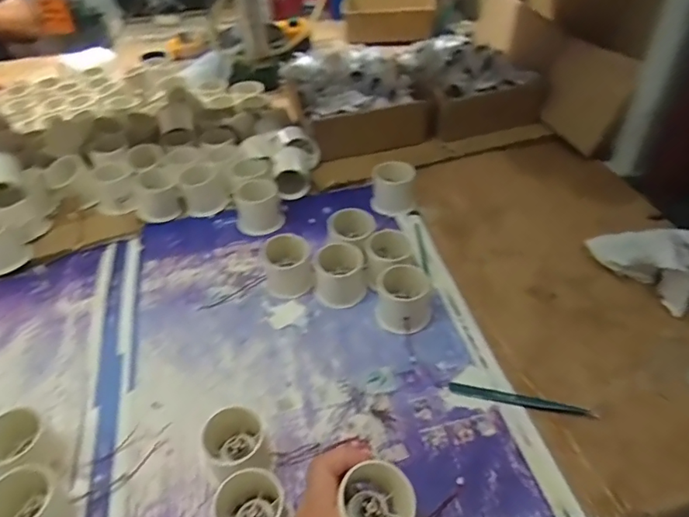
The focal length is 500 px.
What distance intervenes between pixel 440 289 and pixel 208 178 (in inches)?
13.26

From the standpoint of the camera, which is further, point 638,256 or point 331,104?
point 331,104

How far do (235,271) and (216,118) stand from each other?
1.034 feet

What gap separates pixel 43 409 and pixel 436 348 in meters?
0.388

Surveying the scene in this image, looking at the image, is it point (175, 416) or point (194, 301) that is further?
point (194, 301)

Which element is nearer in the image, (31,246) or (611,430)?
(611,430)

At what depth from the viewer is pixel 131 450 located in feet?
1.456

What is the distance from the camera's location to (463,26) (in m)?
1.188

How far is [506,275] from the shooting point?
56.8 cm

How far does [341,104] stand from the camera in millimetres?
704

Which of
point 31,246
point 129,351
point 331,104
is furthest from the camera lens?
point 331,104

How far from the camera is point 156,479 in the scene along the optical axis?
1.390 feet

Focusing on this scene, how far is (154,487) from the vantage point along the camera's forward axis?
0.419m

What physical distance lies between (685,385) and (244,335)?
1.399 feet

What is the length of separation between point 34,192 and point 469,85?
63.0cm

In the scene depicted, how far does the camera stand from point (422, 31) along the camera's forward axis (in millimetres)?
1200

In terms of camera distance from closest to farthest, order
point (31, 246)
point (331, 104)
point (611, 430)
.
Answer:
point (611, 430)
point (31, 246)
point (331, 104)

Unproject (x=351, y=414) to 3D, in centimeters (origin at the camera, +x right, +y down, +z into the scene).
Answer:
(0.6, 14.3, 45.6)

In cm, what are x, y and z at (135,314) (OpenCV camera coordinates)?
(-22.9, 6.2, 54.8)

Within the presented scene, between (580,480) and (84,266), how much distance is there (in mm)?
577

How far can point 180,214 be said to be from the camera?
0.664m

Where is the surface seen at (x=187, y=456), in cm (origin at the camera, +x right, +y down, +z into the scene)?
(-13.7, 17.3, 43.7)

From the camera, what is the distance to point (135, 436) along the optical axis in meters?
0.454
